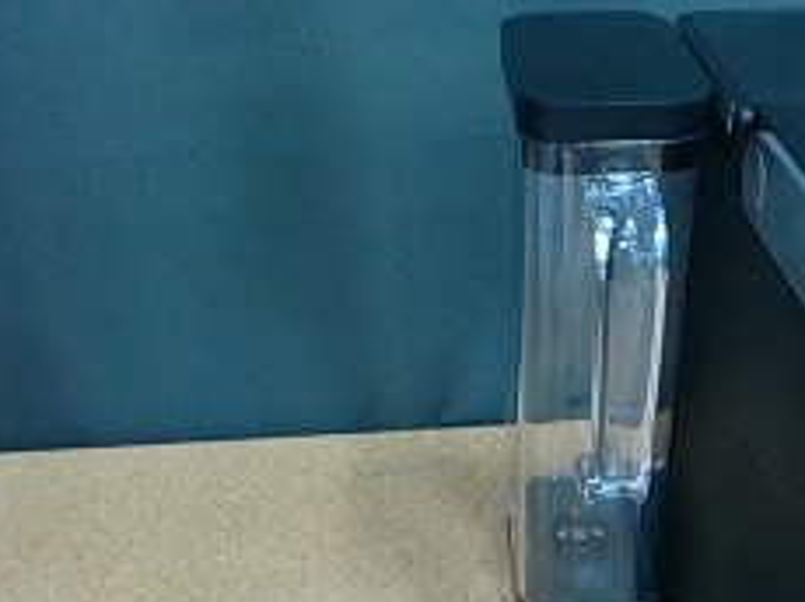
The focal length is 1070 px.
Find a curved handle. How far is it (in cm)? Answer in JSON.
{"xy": [624, 197], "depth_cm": 41.0}
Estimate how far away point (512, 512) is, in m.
0.60
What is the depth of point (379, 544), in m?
0.65
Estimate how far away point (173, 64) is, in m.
0.61
